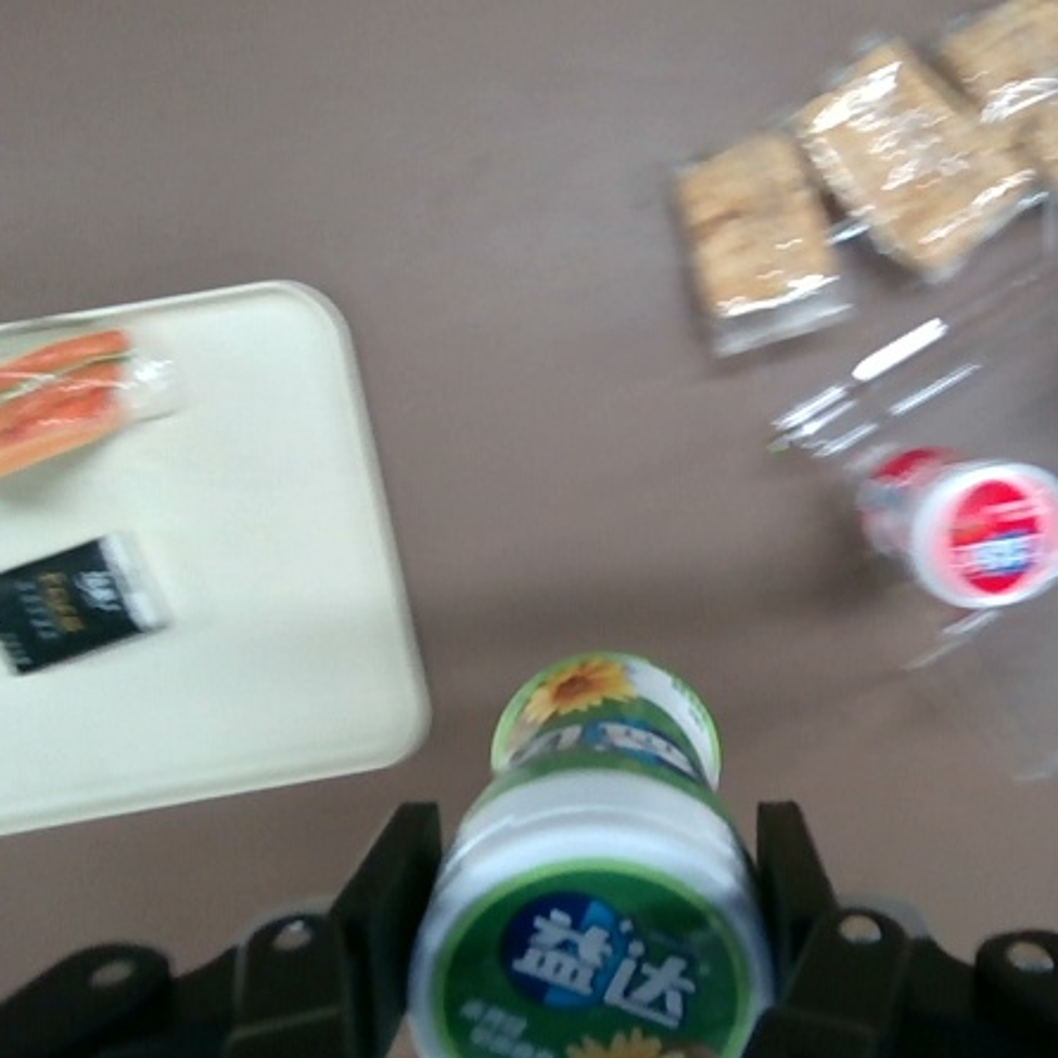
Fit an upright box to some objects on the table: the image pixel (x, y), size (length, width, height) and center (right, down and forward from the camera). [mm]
wrapped beige cracker: [755, 224], [82, 67, 56], [107, -149, 440] mm
wrapped beige cracker: [897, 148], [104, 74, 54], [184, -182, 429] mm

